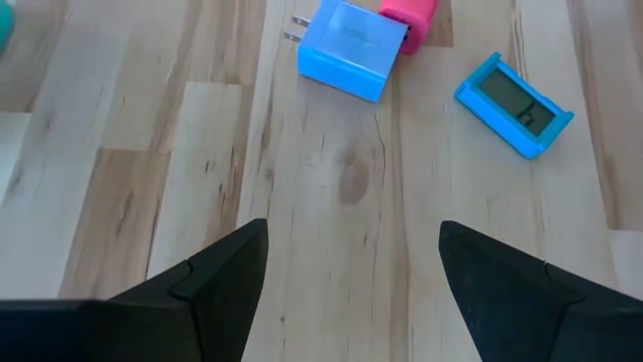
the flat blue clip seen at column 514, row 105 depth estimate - 20.0 centimeters
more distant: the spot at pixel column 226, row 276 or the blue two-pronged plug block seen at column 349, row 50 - the blue two-pronged plug block seen at column 349, row 50
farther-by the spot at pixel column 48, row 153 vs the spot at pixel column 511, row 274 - 11.9 centimeters
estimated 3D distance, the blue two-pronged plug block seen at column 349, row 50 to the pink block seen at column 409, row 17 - 4.3 centimeters
